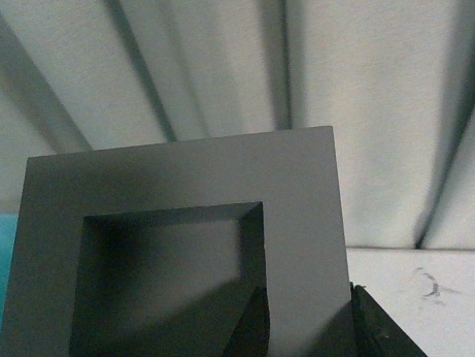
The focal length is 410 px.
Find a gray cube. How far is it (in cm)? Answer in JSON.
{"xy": [146, 245], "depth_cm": 11.5}
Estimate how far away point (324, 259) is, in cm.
9.5
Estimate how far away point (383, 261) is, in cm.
39.2
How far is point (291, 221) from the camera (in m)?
0.099
